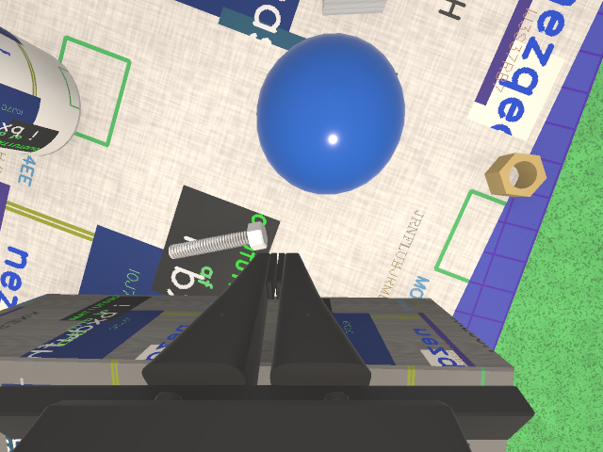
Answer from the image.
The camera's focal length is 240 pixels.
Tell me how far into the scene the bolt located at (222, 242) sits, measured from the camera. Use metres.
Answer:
0.123 metres.
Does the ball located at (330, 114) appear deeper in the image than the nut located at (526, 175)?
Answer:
No.
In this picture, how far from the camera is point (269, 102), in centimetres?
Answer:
7.8 centimetres.
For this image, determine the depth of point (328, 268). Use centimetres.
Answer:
13.3 centimetres.
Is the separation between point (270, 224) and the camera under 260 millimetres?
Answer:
Yes.
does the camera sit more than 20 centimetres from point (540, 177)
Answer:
No.
